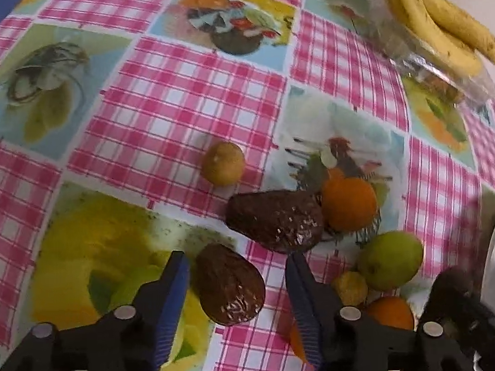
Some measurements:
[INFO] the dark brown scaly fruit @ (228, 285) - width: 4.2 centimeters
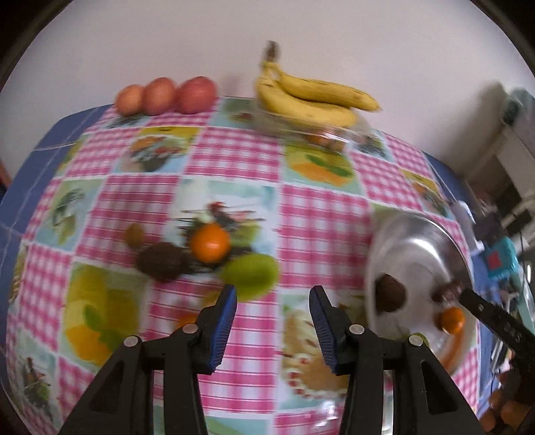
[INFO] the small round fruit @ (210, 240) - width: 3.5 centimeters
